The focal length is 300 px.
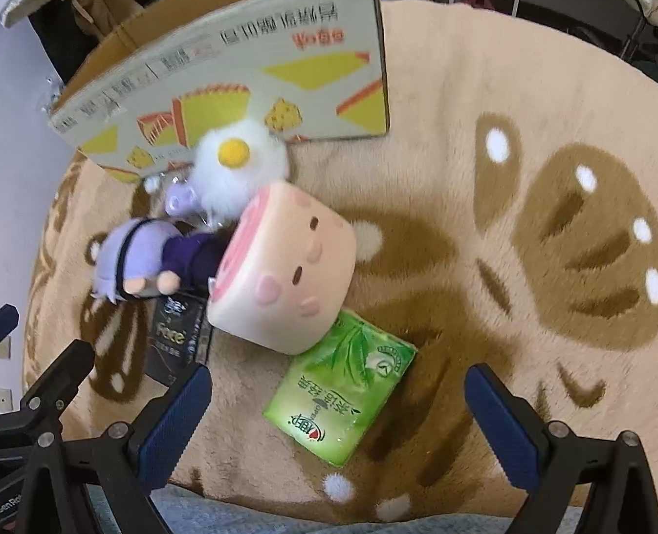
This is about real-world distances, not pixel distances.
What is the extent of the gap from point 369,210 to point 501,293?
96 millimetres

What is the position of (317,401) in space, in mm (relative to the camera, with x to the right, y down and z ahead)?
(-6, 67, 139)

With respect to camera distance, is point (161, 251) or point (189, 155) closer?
point (161, 251)

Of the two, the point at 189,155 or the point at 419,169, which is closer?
the point at 419,169

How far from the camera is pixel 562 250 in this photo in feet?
0.496

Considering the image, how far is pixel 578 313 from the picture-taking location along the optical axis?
141 millimetres

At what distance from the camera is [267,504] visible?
0.162 metres

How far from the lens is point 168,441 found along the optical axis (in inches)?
2.68

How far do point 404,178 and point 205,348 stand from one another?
170 mm

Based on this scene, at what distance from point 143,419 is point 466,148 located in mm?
219

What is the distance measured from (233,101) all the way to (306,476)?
238mm

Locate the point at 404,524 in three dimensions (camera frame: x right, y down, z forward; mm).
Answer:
(42, 147, 121)

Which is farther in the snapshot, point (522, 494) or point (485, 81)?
point (485, 81)

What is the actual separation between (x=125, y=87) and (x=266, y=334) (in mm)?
167

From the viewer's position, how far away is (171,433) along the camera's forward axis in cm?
7.1

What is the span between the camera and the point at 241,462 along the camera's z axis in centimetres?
17.0

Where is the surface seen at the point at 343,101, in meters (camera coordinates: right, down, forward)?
(0.008, -0.098, 0.159)

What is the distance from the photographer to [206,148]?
15.6 cm

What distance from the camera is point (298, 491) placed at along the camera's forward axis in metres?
0.160

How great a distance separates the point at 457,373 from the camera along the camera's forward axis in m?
0.153

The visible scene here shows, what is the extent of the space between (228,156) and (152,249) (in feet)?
0.233
